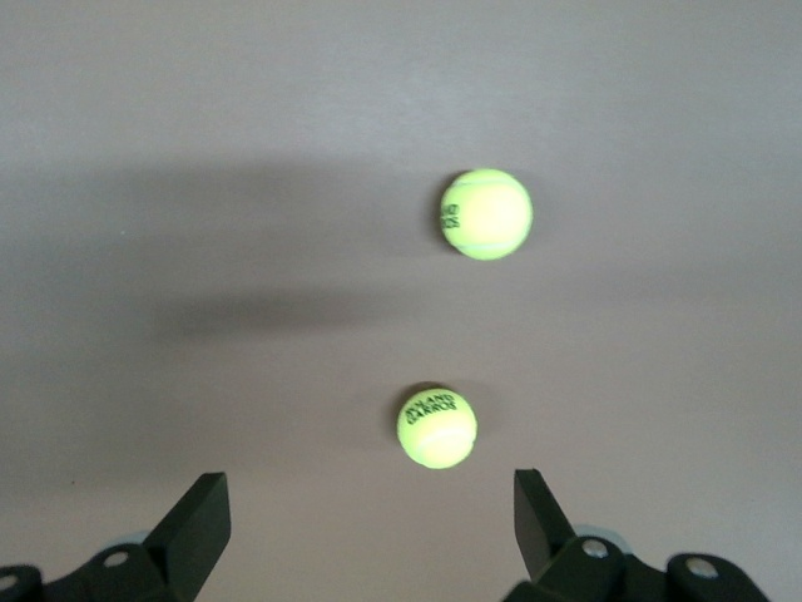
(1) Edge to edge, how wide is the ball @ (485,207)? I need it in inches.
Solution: Around 2.7 in across.
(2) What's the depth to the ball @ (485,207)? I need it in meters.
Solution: Around 0.348 m.
